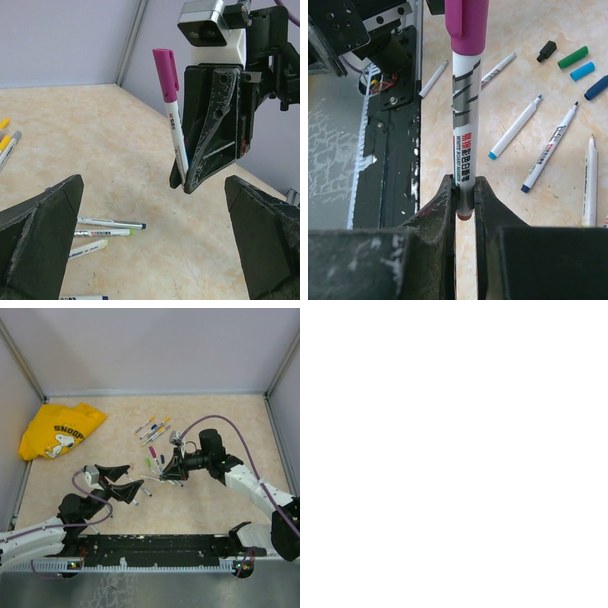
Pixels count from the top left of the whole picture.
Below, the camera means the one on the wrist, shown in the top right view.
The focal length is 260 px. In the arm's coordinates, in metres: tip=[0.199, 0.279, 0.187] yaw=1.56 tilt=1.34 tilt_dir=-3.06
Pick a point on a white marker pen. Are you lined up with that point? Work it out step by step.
White marker pen: pixel (464, 117)
Spot straight below the gripper: (526, 224)
Error right in the picture ≈ 0.020 m (measured in the arm's xy plane; from this camera angle, the point appears left of the landing spot)
Error up in the picture ≈ 0.005 m
Picture right, in the arm's axes = (cos(yaw), sin(yaw)) = (cos(1.56), sin(1.56)) = (0.011, 1.000)
Picture up, in the arm's axes = (-sin(yaw), cos(yaw)) = (-1.000, 0.011)
Move = error right × picture right + error up × picture up = 0.020 × (0.011, 1.000) + 0.005 × (-1.000, 0.011) = (-0.005, 0.020) m
New position = tip + move = (0.199, 0.279) + (-0.005, 0.020) = (0.194, 0.299) m
Distance to move = √((-0.005)² + 0.020²) = 0.021 m
Lined up (within 0.02 m)? 0.021 ≥ 0.02, so no
